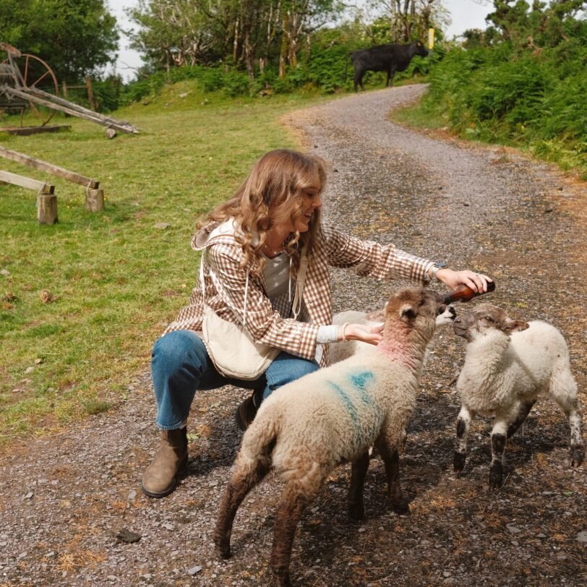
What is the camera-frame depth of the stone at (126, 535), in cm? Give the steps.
Edge pixels: (116, 534), (140, 540)
Actual size across the line of sight ≈ 12.9 cm
Apparent size = √((140 - 116)² + (540 - 534)²) = 25 px
Focal length ≈ 670 px
Depth = focal length × actual size / apparent size = 670 × 12.9 / 25 = 345.7 cm
